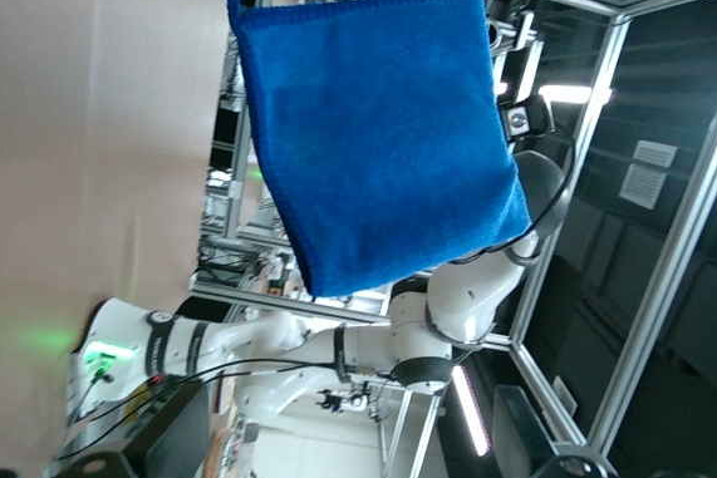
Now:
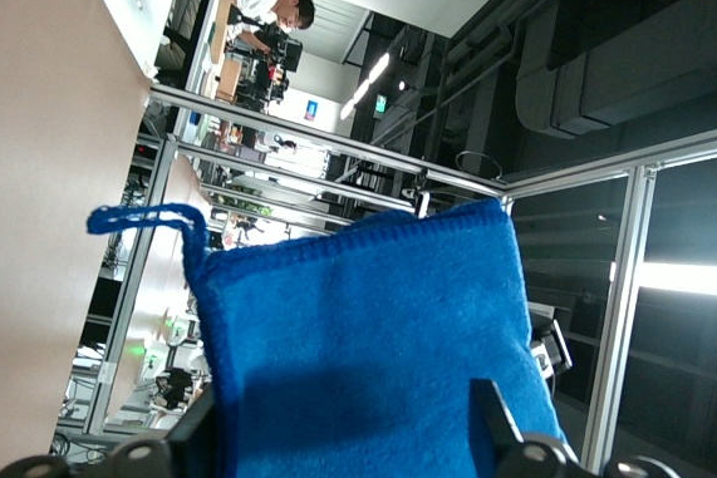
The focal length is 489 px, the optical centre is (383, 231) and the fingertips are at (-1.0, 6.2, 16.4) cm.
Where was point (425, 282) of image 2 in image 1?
[397, 39]
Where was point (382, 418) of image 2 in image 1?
[362, 125]
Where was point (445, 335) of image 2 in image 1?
[412, 78]
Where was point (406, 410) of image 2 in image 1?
[379, 122]
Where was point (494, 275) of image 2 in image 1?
[455, 37]
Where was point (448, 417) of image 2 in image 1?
[411, 131]
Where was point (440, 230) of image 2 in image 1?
[412, 0]
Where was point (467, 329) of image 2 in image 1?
[432, 76]
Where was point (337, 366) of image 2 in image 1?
[333, 91]
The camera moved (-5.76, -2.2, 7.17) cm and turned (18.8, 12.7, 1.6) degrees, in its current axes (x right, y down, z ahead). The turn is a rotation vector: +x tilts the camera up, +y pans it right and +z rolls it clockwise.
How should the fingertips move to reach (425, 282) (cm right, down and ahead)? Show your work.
In image 1: (397, 39)
Lens distortion: small
With the camera's turn undone = (397, 39) rotated by (-18.8, -12.7, -1.6) degrees = (286, 208)
Shift in x = 286 - 425 = -139 px
Pixels from centre = 286 - 383 = -97 px
Depth = (focal length · move right - pixels from centre · move ahead) / shift = (489 · (-5.76) - (-97) · 7.17) / (-139) = (-2816.64 - (-695.49)) / (-139) = -2121.15 / (-139) = 15.3 cm
Right of the camera = (x - centre x) · depth / focal length = (425 - 383) · 15.3 / 489 = 1.3 cm
Down from the camera = (y - centre y) · depth / focal length = (282 - 231) · 15.3 / 489 = 1.6 cm
From the fingertips = (right, down, depth) - fingertips = (1.3, 1.6, 15.3) - (-1.0, 6.2, 16.4) = (2.3, -4.6, -1.1) cm
Would the fingertips close on that exact spot? no
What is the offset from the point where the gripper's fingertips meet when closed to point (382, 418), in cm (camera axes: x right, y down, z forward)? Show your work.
In image 1: (362, 125)
Lens distortion: small
With the camera's turn undone = (362, 125) rotated by (-18.8, -12.7, -1.6) degrees = (250, 289)
Shift in x = 250 - 382 = -132 px
Pixels from centre = 250 - 383 = -133 px
Depth = (focal length · move right - pixels from centre · move ahead) / shift = (489 · (-5.76) - (-133) · 7.17) / (-132) = (-2816.64 - (-953.61)) / (-132) = -1863.03 / (-132) = 14.1 cm
Right of the camera = (x - centre x) · depth / focal length = (382 - 383) · 14.1 / 489 = 0.0 cm
Down from the camera = (y - centre y) · depth / focal length = (418 - 231) · 14.1 / 489 = 5.4 cm
From the fingertips = (right, down, depth) - fingertips = (0.0, 5.4, 14.1) - (-1.0, 6.2, 16.4) = (1.0, -0.8, -2.3) cm
Would the fingertips close on that exact spot? yes
